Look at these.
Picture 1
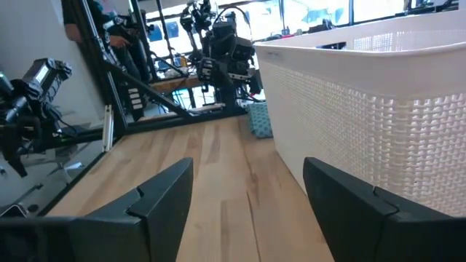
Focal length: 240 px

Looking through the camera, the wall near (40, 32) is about 290 cm away.
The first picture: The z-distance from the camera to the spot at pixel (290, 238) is 29 cm.
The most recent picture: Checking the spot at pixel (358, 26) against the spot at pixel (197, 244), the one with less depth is the spot at pixel (197, 244).
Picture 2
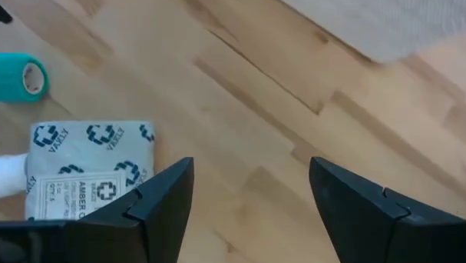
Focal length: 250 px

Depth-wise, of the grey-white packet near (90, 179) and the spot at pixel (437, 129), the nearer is the grey-white packet near (90, 179).
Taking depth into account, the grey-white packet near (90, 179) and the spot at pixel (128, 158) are 4 cm apart.
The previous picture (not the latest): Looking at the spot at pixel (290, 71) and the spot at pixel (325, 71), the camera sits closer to the spot at pixel (325, 71).
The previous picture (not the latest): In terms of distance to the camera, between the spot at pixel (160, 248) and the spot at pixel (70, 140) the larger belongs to the spot at pixel (70, 140).
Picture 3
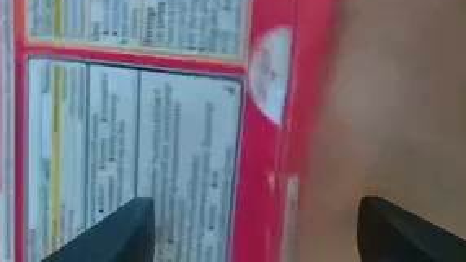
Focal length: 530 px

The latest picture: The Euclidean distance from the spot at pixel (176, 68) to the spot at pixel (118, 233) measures 4 cm.
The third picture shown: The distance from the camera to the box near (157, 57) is 11 cm.
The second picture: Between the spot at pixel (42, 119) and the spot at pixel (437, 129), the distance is 47 cm.
